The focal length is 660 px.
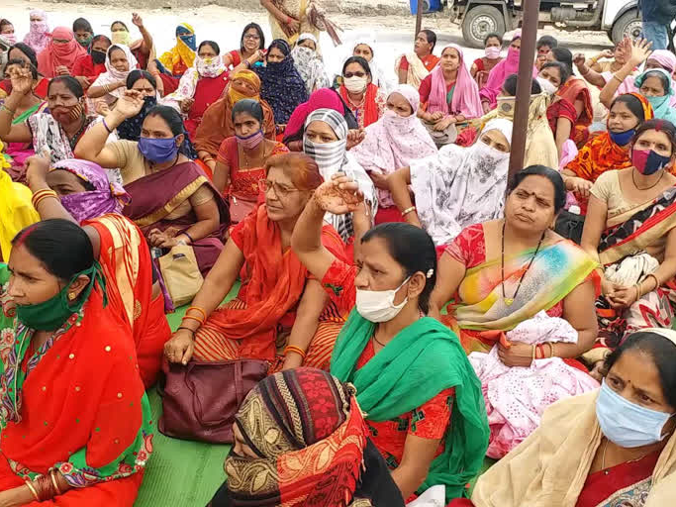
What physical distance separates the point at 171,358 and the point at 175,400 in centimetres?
20

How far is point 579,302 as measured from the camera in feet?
9.41

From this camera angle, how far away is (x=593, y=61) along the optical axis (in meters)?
8.22

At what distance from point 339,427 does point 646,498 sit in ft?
3.23

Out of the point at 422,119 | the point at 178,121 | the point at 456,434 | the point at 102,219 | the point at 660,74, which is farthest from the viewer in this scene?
the point at 422,119

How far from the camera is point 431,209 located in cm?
423

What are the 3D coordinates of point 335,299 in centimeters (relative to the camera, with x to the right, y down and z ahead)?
(-1, 20, 292)

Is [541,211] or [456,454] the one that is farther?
[541,211]

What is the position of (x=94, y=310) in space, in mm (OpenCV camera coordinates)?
(-811, 190, 2187)

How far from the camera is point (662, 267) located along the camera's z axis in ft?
11.6

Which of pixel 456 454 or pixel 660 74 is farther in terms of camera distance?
pixel 660 74

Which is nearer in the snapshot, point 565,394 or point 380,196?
point 565,394

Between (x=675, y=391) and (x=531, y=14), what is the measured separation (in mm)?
1750

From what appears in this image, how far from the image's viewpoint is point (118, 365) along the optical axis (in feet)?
7.15

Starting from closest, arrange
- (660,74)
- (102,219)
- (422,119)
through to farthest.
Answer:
(102,219) < (660,74) < (422,119)

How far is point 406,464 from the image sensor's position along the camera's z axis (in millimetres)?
2027

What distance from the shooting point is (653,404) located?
5.86ft

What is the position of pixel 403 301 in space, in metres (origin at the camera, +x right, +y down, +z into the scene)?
(0.21, 0.16, 2.14)

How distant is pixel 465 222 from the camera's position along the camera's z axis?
14.1 ft

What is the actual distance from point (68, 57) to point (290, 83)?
119 inches

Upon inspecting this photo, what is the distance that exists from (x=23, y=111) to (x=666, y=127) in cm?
473

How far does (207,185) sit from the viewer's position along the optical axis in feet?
13.6

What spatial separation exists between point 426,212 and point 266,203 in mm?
1559
